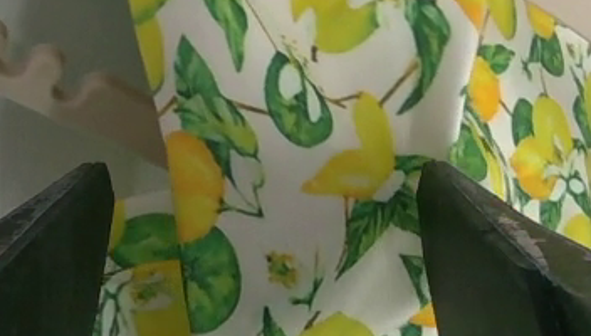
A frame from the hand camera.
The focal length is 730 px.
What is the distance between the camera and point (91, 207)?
about 0.130m
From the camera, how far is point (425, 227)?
about 0.143m
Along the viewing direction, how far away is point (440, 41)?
about 0.148m
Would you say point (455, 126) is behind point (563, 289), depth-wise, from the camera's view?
yes
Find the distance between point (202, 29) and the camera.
about 0.140m
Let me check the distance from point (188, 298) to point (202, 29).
about 0.055m
